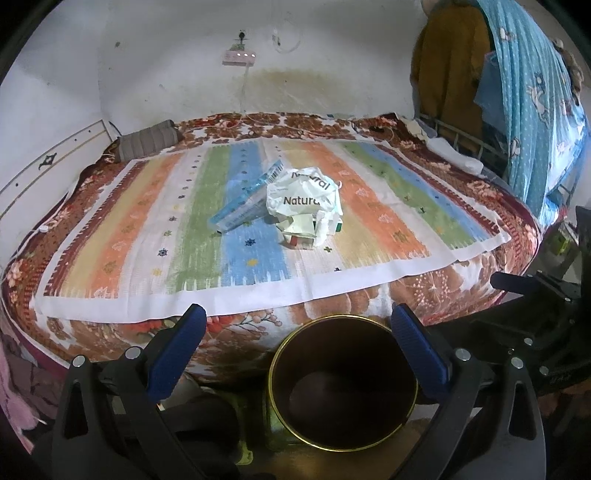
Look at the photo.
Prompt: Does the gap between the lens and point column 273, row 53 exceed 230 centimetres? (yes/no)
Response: No.

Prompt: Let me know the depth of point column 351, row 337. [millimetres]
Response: Approximately 422 millimetres.

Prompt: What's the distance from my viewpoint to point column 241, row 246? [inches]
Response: About 17.1 inches.

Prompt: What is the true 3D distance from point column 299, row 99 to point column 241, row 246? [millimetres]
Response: They're about 1152 millimetres apart.

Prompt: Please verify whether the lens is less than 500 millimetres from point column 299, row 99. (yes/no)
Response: No.

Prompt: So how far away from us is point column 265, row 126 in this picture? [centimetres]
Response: Close to 111.0 centimetres.

